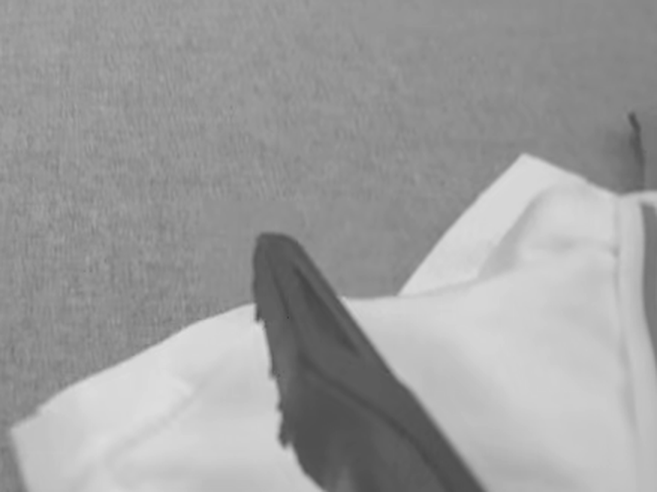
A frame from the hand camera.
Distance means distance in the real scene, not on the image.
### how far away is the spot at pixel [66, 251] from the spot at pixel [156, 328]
3.1 cm

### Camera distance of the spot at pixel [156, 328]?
17.2 cm

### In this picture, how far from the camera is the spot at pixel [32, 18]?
23.4 cm

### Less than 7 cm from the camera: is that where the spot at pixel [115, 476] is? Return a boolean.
false

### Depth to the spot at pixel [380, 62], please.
26.2 cm

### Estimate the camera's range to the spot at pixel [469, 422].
12.9 cm

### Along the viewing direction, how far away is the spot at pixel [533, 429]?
12.9 cm

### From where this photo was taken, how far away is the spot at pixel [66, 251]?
17.7 cm

